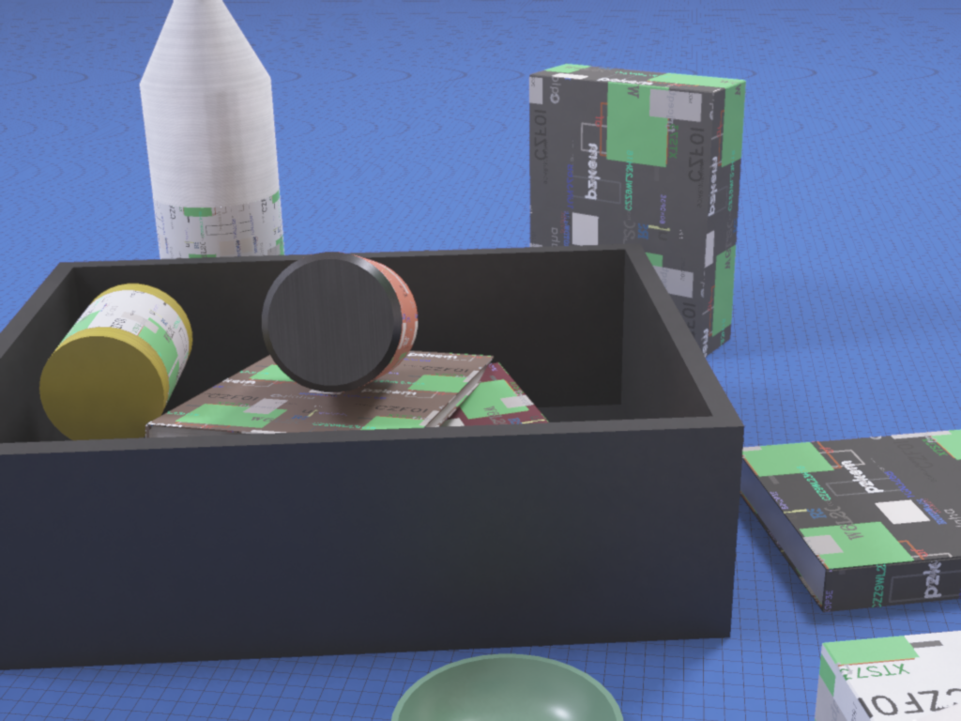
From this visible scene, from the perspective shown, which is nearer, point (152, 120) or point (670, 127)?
point (152, 120)

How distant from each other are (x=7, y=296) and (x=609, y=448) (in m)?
0.76

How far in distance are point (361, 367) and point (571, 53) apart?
1893 mm

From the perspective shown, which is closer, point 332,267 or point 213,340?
point 332,267

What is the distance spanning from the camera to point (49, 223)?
55.09 inches

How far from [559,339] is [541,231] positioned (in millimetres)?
174

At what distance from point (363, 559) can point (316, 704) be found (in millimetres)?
72

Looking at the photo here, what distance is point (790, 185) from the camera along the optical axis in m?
1.50

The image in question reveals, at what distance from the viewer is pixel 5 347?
721mm

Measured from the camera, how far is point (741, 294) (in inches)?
45.00

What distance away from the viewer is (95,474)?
0.60 metres

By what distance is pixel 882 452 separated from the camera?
0.79 m

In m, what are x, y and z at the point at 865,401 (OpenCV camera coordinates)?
(0.280, 0.030, 0.922)

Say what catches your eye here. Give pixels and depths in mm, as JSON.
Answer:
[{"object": "bottle", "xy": [116, 365], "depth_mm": 673}, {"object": "box", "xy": [643, 176], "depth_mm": 973}]

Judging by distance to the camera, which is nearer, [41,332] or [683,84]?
[41,332]

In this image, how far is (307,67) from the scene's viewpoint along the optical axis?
2355mm

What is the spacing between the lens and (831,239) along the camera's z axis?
1.29 m

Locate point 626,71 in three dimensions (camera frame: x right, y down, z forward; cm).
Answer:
(11.5, -22.8, 100.4)
